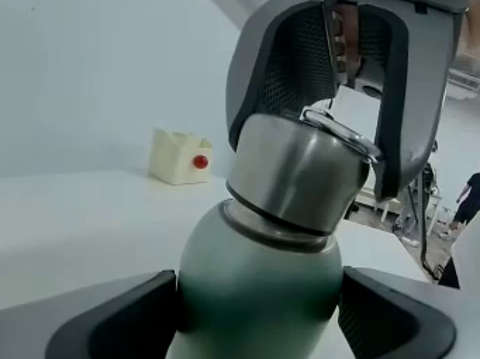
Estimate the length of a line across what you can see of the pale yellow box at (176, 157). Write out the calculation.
Real span ≈ 15.5 cm
Edge pixels: (149, 154), (212, 163)
Span in the image = √((212 - 149)² + (163 - 154)²) = 64 px
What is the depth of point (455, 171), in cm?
382.1
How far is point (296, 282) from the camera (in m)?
0.082
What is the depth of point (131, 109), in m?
0.522
